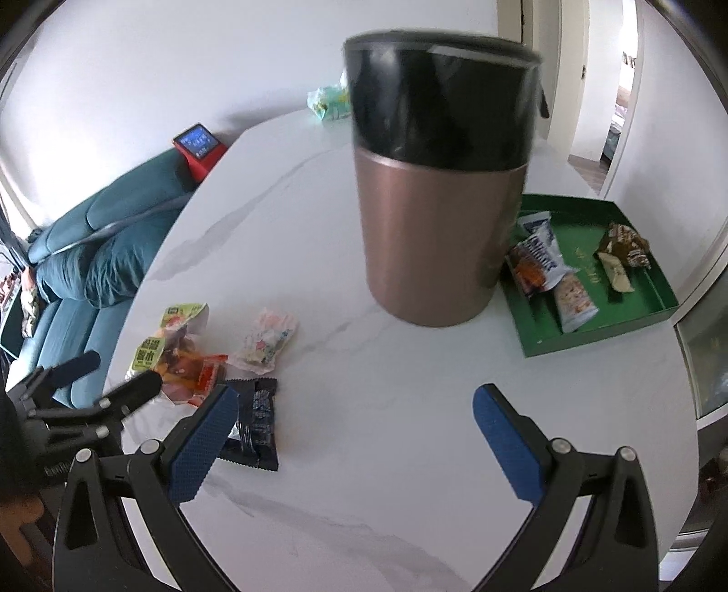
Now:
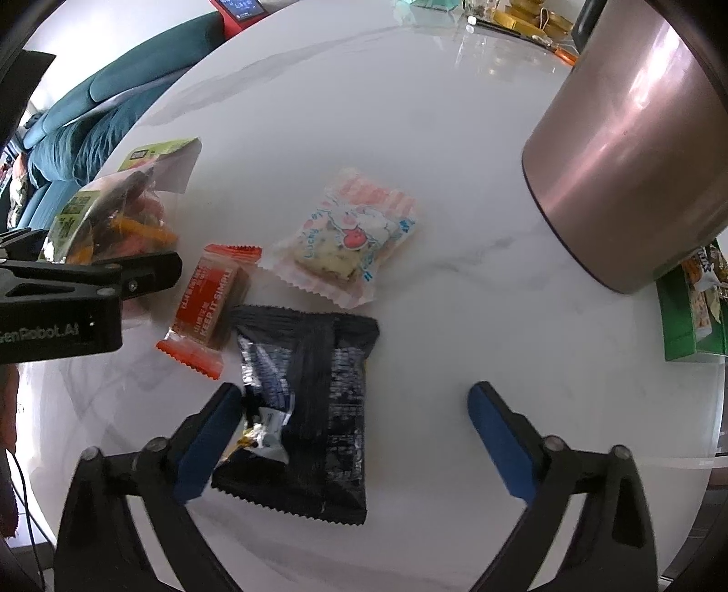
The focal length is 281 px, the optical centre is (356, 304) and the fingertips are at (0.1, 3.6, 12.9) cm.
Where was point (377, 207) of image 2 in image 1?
[274, 327]
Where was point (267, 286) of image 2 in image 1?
[231, 370]
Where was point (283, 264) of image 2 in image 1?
[236, 360]
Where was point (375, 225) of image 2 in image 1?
[269, 337]
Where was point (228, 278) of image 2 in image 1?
[215, 369]
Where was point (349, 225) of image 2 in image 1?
[258, 340]
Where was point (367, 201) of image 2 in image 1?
[271, 324]
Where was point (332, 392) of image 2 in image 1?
[253, 408]
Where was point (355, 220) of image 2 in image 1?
[261, 337]
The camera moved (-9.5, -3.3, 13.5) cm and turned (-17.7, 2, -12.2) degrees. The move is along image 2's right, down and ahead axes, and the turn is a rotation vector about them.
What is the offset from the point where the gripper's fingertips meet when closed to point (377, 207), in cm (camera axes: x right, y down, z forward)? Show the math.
Match in image 1: (274, 327)
Lens distortion: small
With the camera's turn undone = (274, 327) rotated by (17.7, -2, 12.2) degrees = (267, 219)
Disparity in x = 267 - 377 = -110 px
Pixels from centre = 267 - 356 = -89 px
Depth = (focal length * move right - pixels from centre * move ahead) / disparity = (281 * (-9.5) - (-89) * 13.5) / (-110) = (-2669.5 - (-1201.5)) / (-110) = -1468 / (-110) = 13.3 cm
Right of the camera: about 1.0 cm
Down from the camera: about -4.8 cm
From the fingertips = (right, down, depth) - fingertips = (1.0, -4.8, 13.3) - (0.1, 3.6, 12.9) = (0.9, -8.4, 0.4) cm
Between the fingers? no
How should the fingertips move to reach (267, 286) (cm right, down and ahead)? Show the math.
Match in image 1: (231, 370)
Lens distortion: too large to triangulate
Depth by eye: about 12.3 cm
Right of the camera = (x - centre x) * depth / focal length = (267 - 356) * 12.3 / 281 = -3.9 cm
Down from the camera = (y - centre y) * depth / focal length = (286 - 304) * 12.3 / 281 = -0.8 cm
From the fingertips = (right, down, depth) - fingertips = (-3.9, -0.8, 12.3) - (0.1, 3.6, 12.9) = (-4.0, -4.4, -0.6) cm
Between the fingers? no
